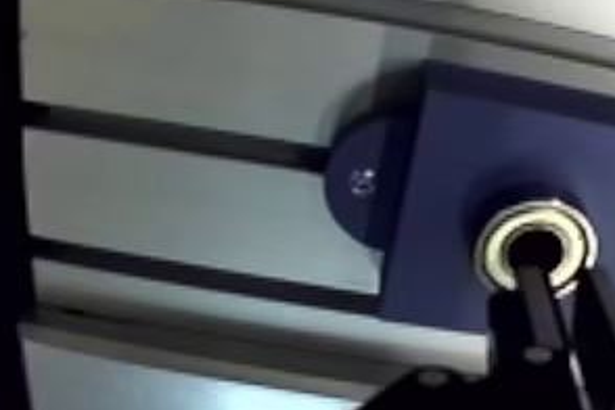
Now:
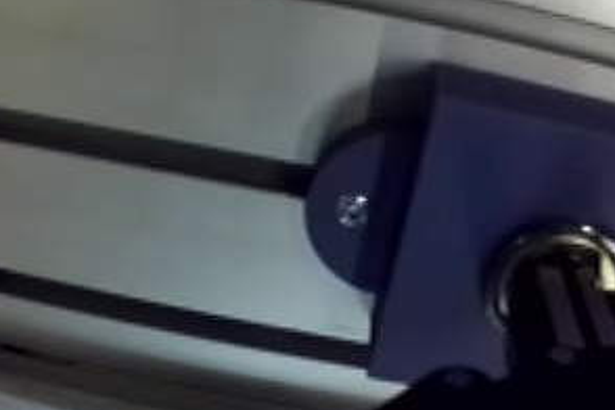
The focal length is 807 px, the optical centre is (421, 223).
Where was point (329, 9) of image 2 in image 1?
[339, 20]
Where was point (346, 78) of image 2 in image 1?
[354, 75]
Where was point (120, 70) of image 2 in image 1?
[167, 72]
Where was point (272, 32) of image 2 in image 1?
[293, 40]
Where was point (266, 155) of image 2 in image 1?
[290, 139]
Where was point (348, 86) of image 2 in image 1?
[356, 82]
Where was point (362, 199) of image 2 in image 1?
[370, 173]
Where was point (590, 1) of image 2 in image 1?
[553, 7]
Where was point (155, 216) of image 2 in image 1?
[198, 192]
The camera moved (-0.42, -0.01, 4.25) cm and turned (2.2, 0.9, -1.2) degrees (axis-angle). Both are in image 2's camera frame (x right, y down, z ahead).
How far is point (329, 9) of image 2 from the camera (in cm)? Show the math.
In image 1: (339, 20)
Lens distortion: too large to triangulate
Depth ≈ 17.7 cm
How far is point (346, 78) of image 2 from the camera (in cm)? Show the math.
In image 1: (354, 75)
Lens distortion: small
With the camera's turn undone = (354, 75) rotated by (-2.2, -0.9, 1.2) degrees = (344, 105)
Parallax in y = 105 − 78 = 27 px
Pixels from centre = 105 − 223 = -118 px
Depth = (focal length × move down − pixels from centre × move ahead) / parallax = (807 × (-0.01) − (-118) × 4.25) / 27 = (-8.07 − (-501.5)) / 27 = 493.43 / 27 = 18.3 cm
